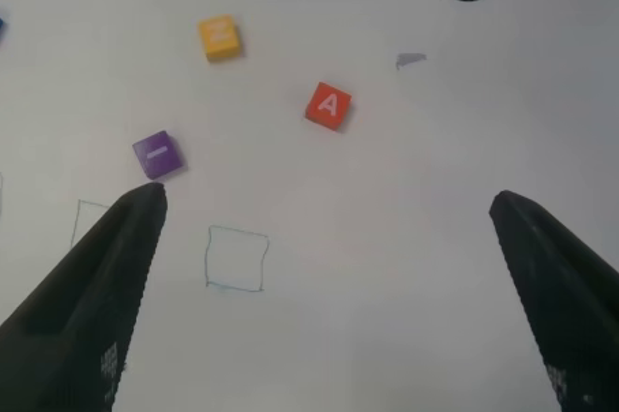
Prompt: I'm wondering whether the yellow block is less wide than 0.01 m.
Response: no

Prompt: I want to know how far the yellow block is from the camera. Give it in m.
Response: 0.37

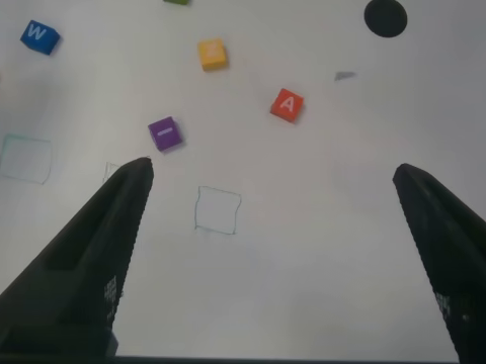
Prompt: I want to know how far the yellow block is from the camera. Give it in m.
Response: 0.39

